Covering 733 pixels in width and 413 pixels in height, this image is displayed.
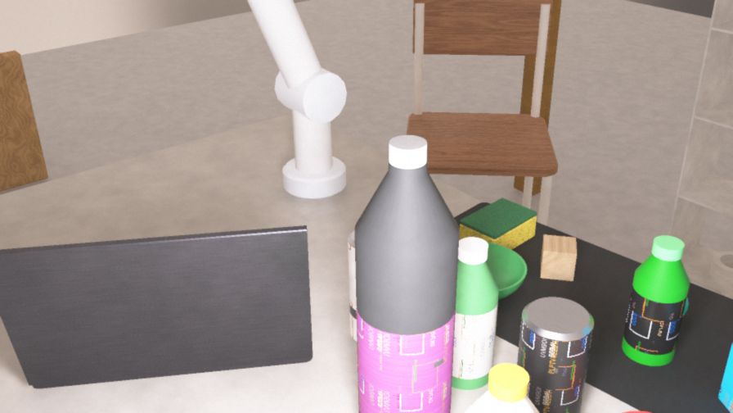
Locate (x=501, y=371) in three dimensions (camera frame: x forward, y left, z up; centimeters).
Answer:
(59.3, -10.4, -12.6)

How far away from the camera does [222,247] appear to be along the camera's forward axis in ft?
2.404

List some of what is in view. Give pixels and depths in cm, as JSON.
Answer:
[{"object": "laptop", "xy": [158, 306], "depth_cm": 77.0}, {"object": "sponge", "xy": [500, 224], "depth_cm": 104.3}, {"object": "bottle", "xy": [474, 316], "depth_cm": 76.9}]

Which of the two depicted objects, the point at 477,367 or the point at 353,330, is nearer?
the point at 477,367

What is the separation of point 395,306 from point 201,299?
234 mm

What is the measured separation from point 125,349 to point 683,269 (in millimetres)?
586

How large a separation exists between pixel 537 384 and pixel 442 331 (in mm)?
134

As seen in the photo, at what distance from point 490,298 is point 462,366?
0.279 ft

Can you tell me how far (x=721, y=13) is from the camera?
1828mm

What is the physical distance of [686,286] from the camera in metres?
0.803

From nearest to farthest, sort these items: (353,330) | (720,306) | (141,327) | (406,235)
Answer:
(406,235) < (141,327) < (353,330) < (720,306)

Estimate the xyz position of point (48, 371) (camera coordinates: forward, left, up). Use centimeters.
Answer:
(80.7, 33.2, -17.2)

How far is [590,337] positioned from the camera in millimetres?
712

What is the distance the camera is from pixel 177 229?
1122 millimetres

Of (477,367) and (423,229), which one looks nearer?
(423,229)

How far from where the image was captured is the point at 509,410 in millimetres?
584

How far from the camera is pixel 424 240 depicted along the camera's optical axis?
2.006 feet

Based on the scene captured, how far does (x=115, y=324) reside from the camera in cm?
77.8
